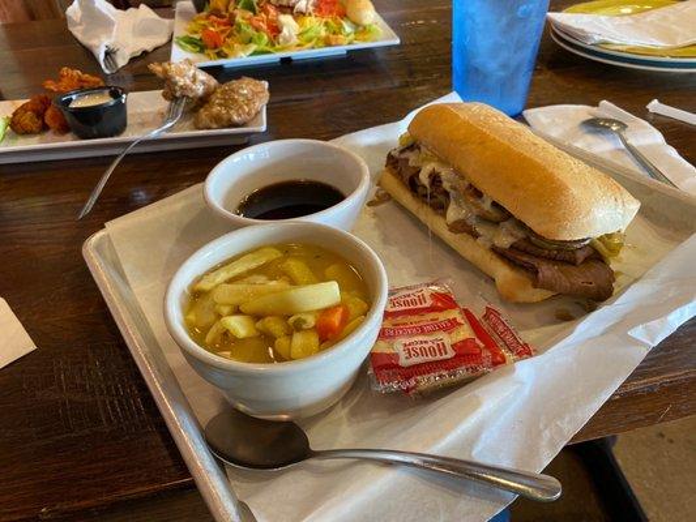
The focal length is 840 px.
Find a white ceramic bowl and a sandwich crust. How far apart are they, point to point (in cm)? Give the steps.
White ceramic bowl: pixel (287, 376), depth ~ 38.5 cm
Sandwich crust: pixel (524, 171), depth ~ 51.6 cm
Difference in the image plane ~ 17.4 cm
Depth difference = 51.6 - 38.5 = 13.1 cm
Straight-line distance = sqrt(difference in the image plane**2 + depth difference**2) = sqrt(17.4**2 + 13.1**2) = 21.8 cm
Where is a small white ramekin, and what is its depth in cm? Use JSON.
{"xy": [287, 170], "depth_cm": 56.0}
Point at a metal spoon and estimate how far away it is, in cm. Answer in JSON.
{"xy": [297, 448], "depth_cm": 40.6}
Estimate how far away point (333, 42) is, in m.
0.761
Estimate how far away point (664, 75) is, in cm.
72.1
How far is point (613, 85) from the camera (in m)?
0.713
